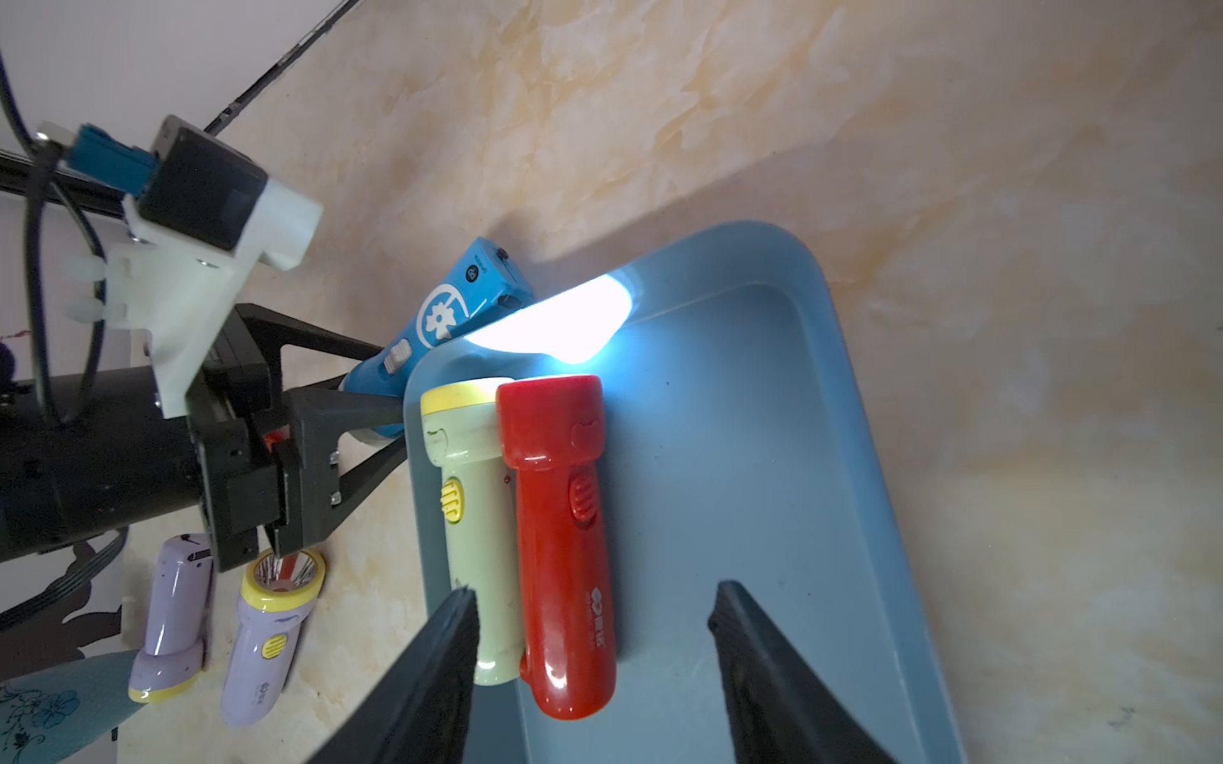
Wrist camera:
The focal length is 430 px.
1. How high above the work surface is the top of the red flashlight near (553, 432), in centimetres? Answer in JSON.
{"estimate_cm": 4.6}
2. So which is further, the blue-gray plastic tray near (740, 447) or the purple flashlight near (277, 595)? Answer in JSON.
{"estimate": "purple flashlight"}
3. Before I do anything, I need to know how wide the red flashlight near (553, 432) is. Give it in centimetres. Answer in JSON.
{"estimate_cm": 3.6}
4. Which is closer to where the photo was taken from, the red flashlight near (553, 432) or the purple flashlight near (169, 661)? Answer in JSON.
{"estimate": "red flashlight"}
